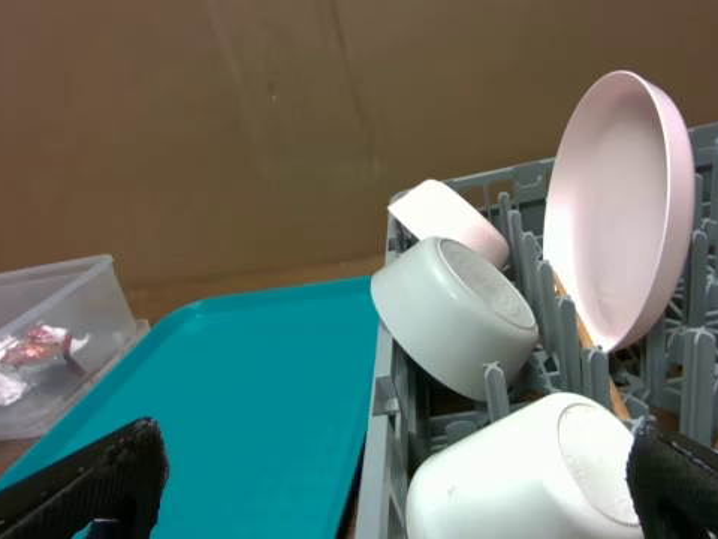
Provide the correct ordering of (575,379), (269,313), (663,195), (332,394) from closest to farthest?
(663,195), (575,379), (332,394), (269,313)

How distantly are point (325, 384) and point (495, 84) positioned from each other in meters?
0.38

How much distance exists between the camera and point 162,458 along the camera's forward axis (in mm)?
98

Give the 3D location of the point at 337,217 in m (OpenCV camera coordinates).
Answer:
(-0.028, -0.070, 0.659)

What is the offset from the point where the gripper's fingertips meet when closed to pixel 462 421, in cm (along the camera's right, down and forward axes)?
(6.2, 6.6, 22.1)

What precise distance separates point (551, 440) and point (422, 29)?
486 millimetres

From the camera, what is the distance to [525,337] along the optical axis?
0.28 m

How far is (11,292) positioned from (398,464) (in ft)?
2.04

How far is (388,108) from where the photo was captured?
578mm

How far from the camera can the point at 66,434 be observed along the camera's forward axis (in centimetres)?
46.3

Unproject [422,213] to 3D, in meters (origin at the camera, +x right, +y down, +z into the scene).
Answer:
(0.052, -0.045, 0.389)

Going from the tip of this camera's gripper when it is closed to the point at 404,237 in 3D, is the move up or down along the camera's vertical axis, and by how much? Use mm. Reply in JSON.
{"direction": "up", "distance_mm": 63}

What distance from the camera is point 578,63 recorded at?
50.9 centimetres

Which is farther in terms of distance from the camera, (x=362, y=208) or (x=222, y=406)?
(x=362, y=208)

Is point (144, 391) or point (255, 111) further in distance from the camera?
point (255, 111)

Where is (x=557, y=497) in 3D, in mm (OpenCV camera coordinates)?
(68, 78, 160)

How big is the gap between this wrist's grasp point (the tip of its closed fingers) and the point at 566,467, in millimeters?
100

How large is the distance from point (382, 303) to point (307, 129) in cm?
38.4

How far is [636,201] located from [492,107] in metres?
0.29

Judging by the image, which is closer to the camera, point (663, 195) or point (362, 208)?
point (663, 195)

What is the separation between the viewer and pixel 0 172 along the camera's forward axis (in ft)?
2.46

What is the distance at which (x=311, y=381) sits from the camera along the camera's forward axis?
442 millimetres

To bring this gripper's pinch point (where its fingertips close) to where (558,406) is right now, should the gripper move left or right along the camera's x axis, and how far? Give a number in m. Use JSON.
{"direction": "right", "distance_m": 0.070}

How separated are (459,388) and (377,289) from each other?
0.251 feet

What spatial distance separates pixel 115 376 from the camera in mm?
526

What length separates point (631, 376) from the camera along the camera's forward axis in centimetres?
31.2

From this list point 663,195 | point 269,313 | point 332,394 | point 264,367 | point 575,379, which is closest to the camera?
point 663,195
